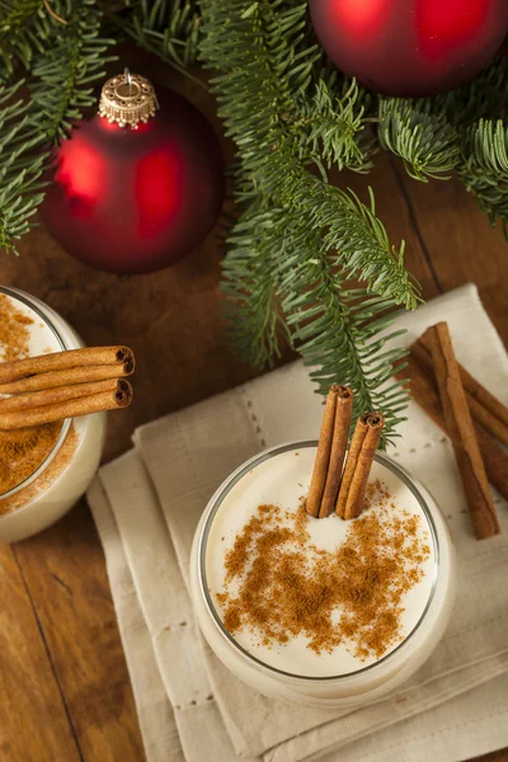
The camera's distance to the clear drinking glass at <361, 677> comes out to forty-six centimetres.
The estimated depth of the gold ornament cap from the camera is fifty centimetres.
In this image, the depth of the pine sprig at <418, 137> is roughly forty-six centimetres.
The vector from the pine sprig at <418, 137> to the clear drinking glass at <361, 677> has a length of nineteen centimetres.
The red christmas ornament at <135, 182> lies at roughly fifty centimetres from the camera.
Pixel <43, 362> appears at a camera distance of forty-seven centimetres.
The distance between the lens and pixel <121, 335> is fifty-eight centimetres.
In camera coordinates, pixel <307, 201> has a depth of forty-seven centimetres.
